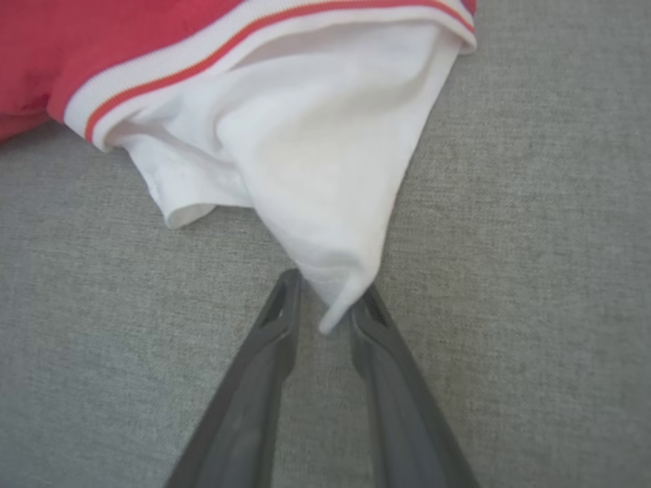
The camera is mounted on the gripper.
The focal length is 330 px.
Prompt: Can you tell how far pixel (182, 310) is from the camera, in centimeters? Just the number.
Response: 11.2

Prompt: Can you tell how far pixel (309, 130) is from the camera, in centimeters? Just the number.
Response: 10.1

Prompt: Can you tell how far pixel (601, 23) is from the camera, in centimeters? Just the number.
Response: 12.1

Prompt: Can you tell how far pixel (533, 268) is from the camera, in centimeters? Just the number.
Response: 9.2

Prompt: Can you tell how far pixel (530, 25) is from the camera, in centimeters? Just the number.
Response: 12.6

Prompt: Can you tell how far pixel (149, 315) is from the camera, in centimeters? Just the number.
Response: 11.3

